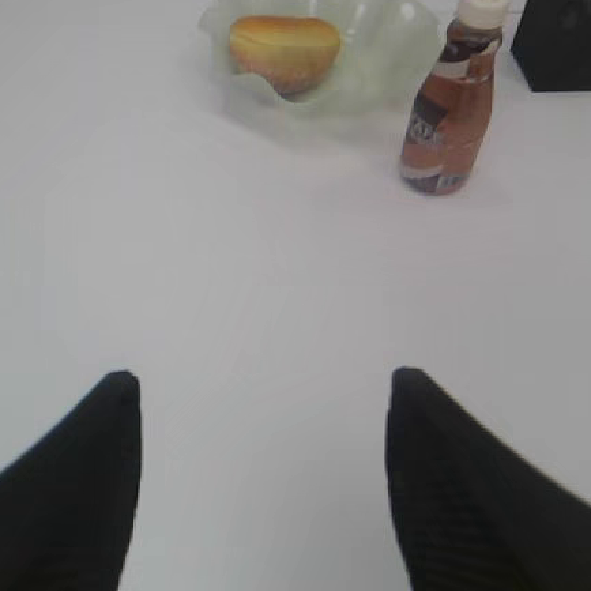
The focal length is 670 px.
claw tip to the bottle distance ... 15.4 inches.
